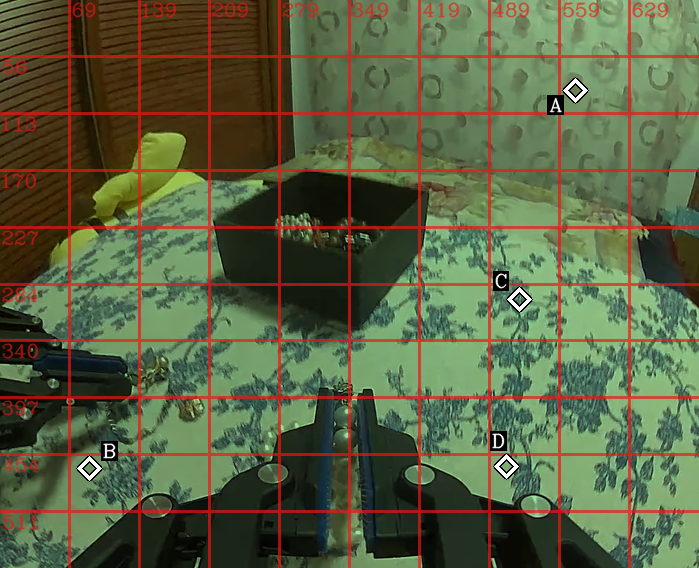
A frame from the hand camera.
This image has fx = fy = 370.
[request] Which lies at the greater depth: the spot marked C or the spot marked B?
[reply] The spot marked C.
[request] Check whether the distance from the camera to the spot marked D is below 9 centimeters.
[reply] No.
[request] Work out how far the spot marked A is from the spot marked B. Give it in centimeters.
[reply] Roughly 219.1 centimeters.
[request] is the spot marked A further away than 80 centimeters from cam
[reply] Yes.
